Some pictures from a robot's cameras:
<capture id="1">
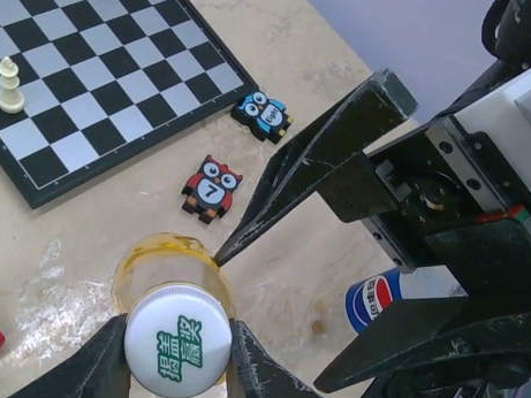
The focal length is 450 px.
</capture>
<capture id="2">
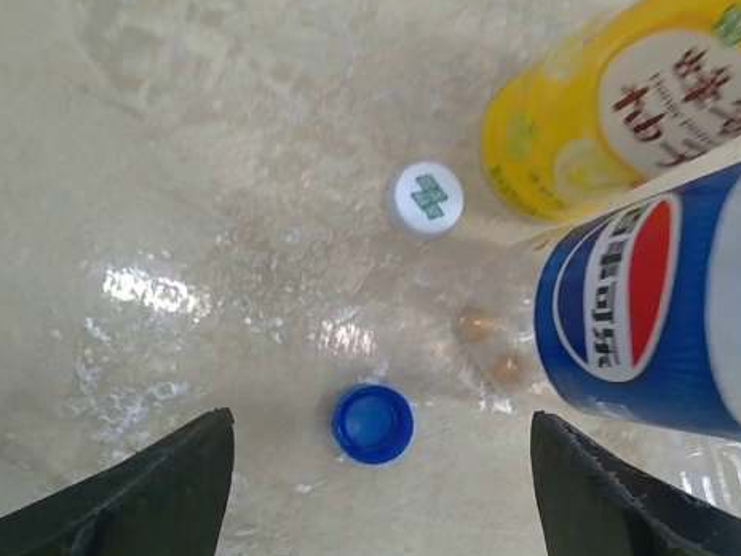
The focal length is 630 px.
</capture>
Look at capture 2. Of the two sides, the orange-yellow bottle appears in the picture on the right.
